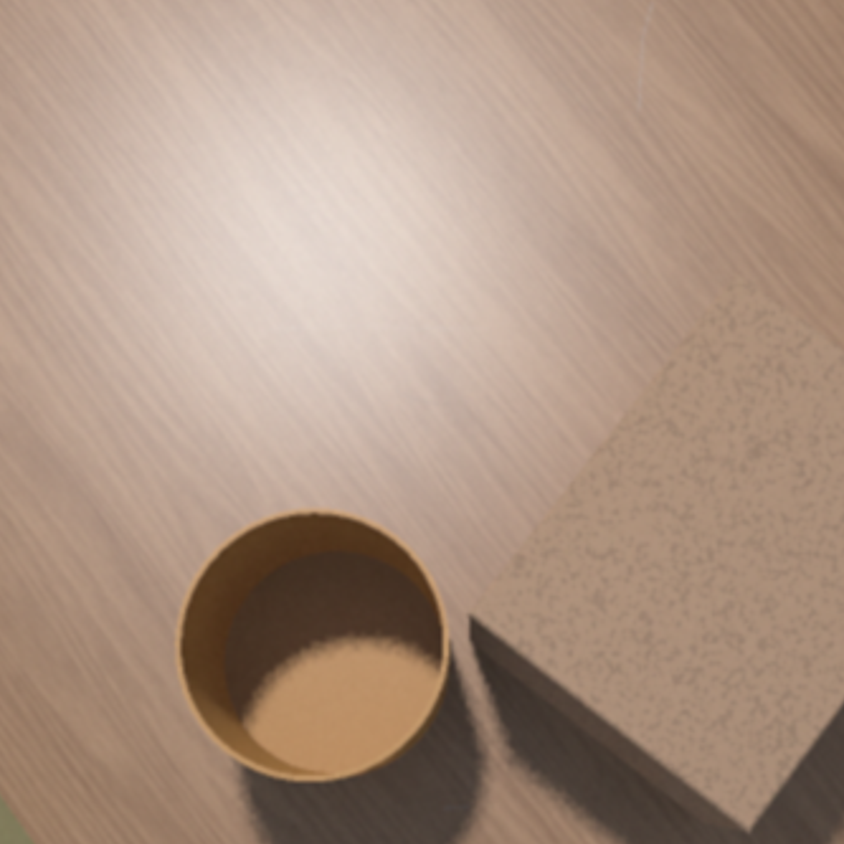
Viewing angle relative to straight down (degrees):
14
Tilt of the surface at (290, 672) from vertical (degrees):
90
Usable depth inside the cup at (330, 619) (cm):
6.3
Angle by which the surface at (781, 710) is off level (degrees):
0
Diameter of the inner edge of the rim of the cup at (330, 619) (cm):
6.9
